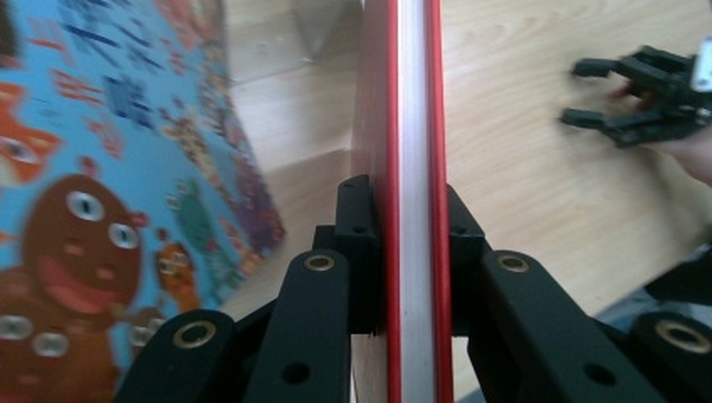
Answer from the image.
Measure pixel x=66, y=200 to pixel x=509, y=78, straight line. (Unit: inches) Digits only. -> 16.2
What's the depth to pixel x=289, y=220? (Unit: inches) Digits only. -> 12.5
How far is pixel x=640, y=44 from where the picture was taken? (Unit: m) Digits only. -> 0.471
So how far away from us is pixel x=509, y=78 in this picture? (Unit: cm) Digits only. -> 40.0
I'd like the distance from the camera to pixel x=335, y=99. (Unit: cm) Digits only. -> 33.5
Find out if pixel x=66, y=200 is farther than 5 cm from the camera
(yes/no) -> yes
